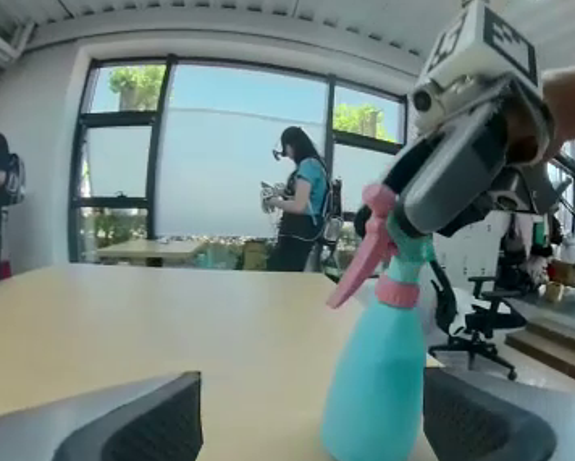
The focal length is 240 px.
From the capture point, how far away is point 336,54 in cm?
216.0

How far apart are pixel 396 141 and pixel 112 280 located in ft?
9.669

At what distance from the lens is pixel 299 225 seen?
1.530 meters

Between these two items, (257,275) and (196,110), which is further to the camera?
(196,110)

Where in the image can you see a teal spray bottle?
[375, 384]

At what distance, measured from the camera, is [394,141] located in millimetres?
2653

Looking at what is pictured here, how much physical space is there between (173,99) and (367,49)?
6.492ft

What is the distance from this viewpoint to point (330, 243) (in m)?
1.588

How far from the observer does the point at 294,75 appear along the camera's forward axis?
242.2 cm

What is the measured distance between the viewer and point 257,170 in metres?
2.450

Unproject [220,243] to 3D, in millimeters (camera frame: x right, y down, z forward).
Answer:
(-671, 123, 2426)

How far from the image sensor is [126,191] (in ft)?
7.429

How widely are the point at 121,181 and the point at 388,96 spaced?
119.37 inches

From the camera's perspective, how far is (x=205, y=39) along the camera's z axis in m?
1.959

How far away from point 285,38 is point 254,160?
122.3 centimetres

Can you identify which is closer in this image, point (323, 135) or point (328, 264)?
point (328, 264)

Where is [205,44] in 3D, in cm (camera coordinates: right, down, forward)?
(-79.7, -176.5, 203.3)
